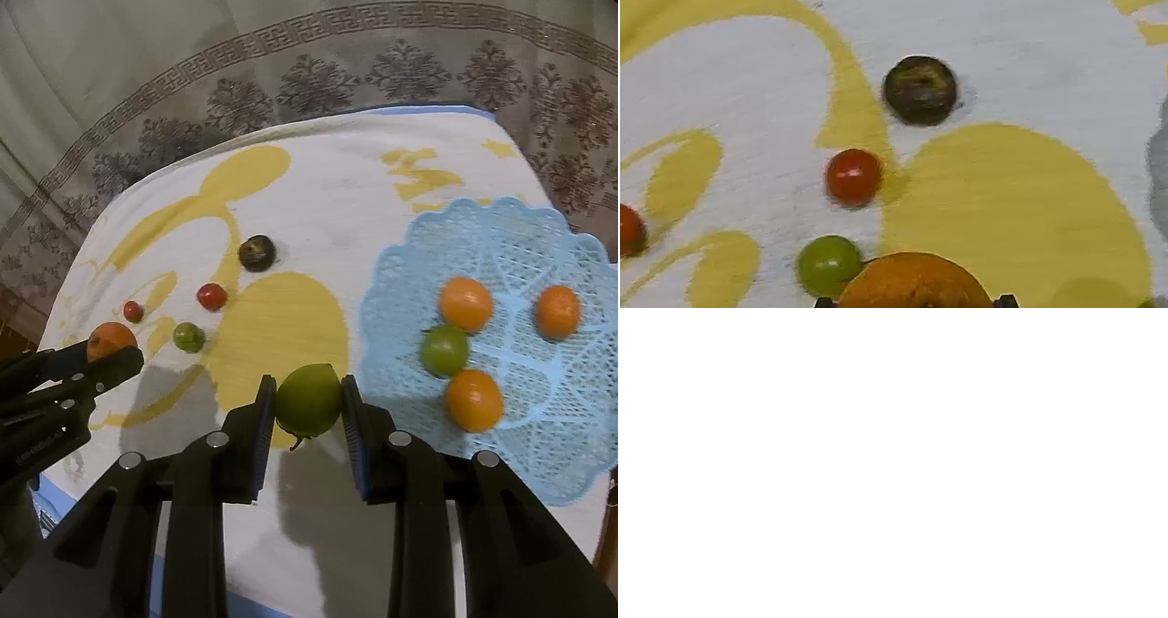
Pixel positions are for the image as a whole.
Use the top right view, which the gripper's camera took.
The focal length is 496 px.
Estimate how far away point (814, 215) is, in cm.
24.3
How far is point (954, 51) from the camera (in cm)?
29.0
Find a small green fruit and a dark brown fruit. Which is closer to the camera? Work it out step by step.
Small green fruit: at (826, 265), depth ~ 20.8 cm
Dark brown fruit: at (919, 88), depth ~ 25.4 cm
Comparison: 20.8 < 25.4
Closer to the camera: small green fruit
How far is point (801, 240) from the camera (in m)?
0.237
